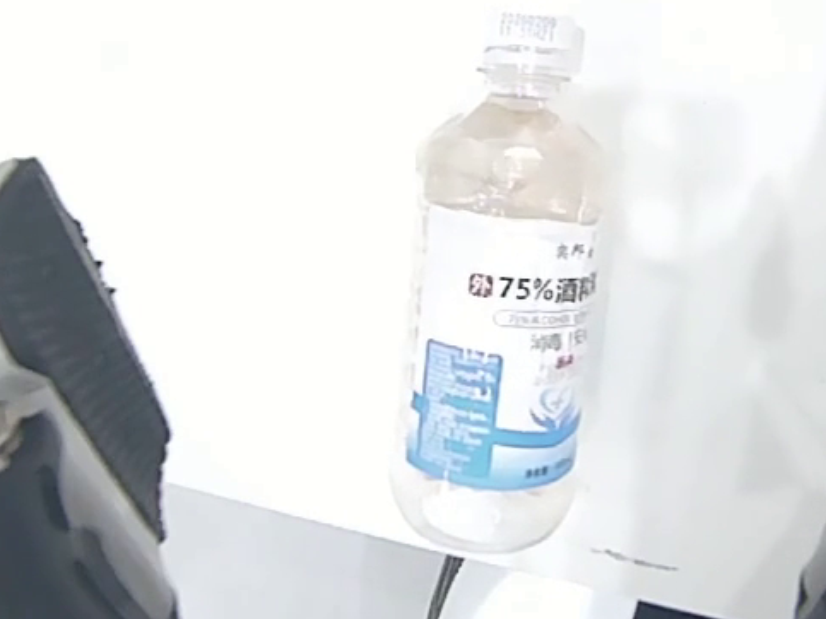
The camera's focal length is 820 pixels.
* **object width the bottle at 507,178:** 5.8 cm
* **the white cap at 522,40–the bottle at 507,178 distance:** 4.5 cm
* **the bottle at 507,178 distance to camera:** 25.7 cm
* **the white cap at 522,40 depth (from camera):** 26.2 cm
